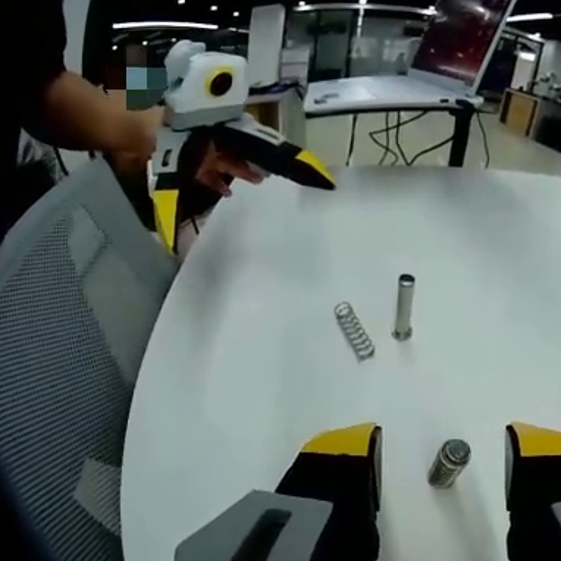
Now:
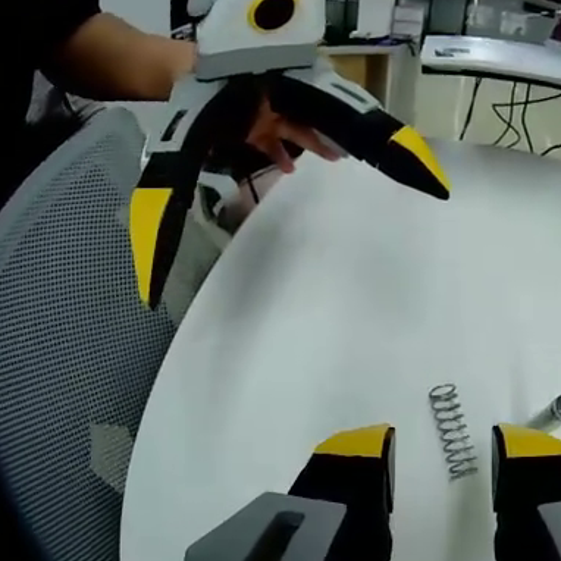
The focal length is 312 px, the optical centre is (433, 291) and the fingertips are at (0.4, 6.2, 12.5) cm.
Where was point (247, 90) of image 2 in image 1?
[200, 137]
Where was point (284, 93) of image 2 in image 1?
[224, 138]
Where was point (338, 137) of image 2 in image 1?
[263, 163]
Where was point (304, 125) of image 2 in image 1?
[239, 159]
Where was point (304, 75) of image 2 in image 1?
[237, 125]
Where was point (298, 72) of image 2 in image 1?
[233, 123]
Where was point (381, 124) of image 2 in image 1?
[288, 151]
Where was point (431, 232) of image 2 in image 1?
[340, 243]
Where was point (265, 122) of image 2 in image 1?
[209, 161]
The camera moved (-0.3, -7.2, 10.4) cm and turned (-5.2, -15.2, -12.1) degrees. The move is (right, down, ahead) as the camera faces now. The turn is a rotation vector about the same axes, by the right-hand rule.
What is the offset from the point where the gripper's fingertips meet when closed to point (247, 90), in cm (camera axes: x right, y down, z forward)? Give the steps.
Same point in image 1: (200, 137)
Lens distortion: too large to triangulate
Depth ≈ 13.5 cm
Right of the camera ≈ -11.4 cm
Down from the camera ≈ -12.3 cm
From the fingertips = (right, down, depth) - fingertips = (-11.4, -12.3, 13.5) - (0.4, 6.2, 12.5) = (-11.8, -18.5, 1.0) cm
Between the fingers? no
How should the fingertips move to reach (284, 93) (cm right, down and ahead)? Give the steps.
Same point in image 1: (224, 138)
Lens distortion: too large to triangulate
Depth ≈ 14.7 cm
Right of the camera ≈ -9.2 cm
Down from the camera ≈ -12.2 cm
From the fingertips = (right, down, depth) - fingertips = (-9.2, -12.2, 14.7) - (0.4, 6.2, 12.5) = (-9.6, -18.4, 2.2) cm
Between the fingers? no
